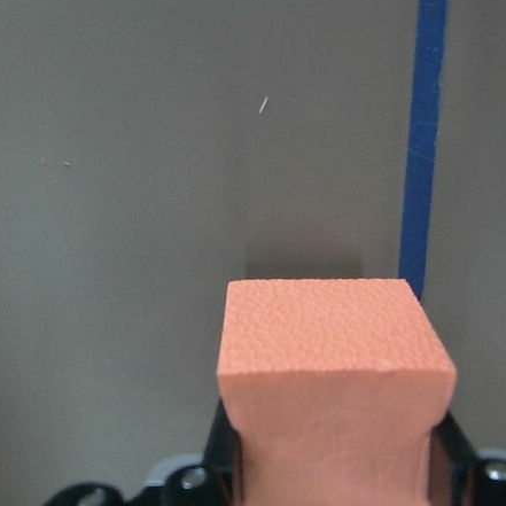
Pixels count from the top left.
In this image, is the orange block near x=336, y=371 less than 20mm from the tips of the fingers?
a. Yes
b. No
b
